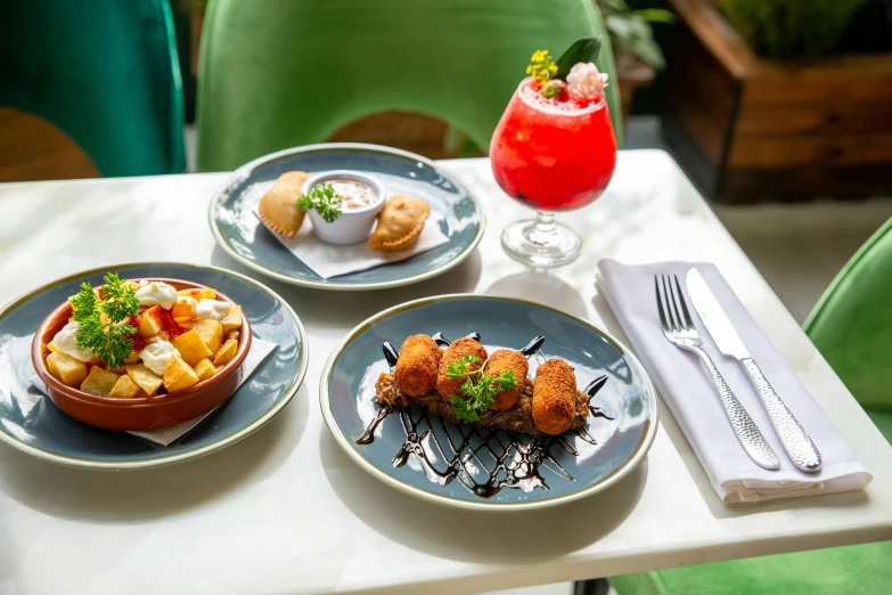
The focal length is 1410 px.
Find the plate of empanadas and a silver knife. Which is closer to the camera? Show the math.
Plate of empanadas: at (346, 217), depth: about 125.8 cm
Silver knife: at (758, 378), depth: about 113.0 cm
Depths: 113.0 < 125.8
Closer to the camera: silver knife
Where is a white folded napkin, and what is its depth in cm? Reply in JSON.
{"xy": [705, 398], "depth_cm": 111.4}
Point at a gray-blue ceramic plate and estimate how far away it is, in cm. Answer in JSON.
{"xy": [487, 451], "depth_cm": 105.4}
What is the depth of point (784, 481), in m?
1.032
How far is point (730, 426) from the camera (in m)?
1.086
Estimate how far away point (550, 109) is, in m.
1.246
